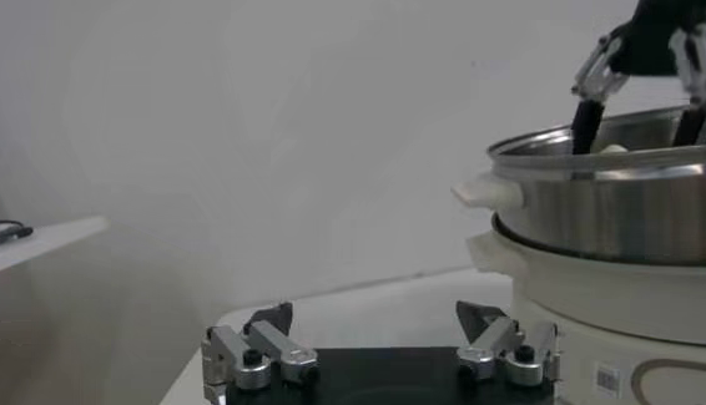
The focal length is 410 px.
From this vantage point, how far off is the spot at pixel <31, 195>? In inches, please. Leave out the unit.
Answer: 27.2
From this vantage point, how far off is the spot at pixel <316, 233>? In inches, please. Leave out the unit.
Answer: 27.0
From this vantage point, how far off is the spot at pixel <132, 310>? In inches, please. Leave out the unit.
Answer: 28.5
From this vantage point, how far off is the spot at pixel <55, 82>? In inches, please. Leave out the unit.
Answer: 25.7
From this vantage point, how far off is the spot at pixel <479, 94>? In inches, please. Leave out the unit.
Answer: 25.0
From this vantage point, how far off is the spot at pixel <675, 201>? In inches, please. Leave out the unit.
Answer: 9.5
